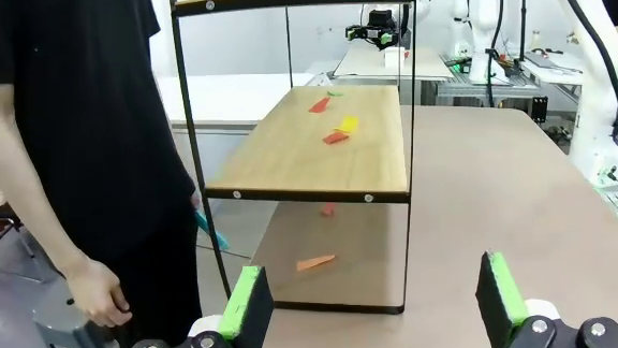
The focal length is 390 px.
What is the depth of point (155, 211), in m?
0.614
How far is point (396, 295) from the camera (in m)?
0.446
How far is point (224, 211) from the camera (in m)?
2.235
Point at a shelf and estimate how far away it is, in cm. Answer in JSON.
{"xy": [312, 158], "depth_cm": 42.1}
